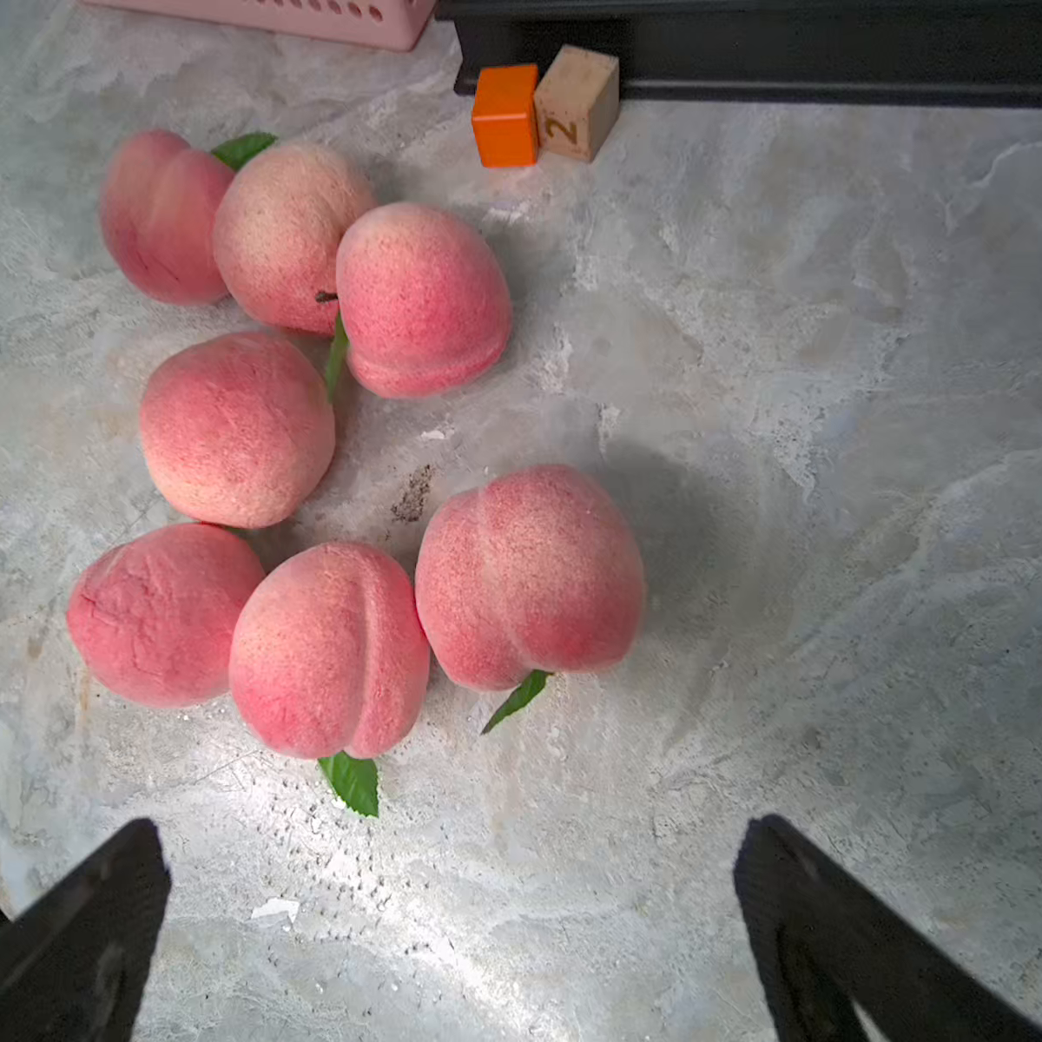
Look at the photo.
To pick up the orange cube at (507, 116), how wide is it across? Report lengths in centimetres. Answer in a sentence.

The real width of the orange cube at (507, 116) is roughly 3.1 cm.

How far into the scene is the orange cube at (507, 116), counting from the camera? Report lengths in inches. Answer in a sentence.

The orange cube at (507, 116) lies at roughly 11.0 in from the camera.

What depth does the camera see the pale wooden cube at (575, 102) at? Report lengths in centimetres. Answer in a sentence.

The distance between the lens and the pale wooden cube at (575, 102) is 27.0 cm.

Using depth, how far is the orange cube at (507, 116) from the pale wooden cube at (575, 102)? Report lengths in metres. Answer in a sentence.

The 3D distance between the orange cube at (507, 116) and the pale wooden cube at (575, 102) comes to 0.032 m.

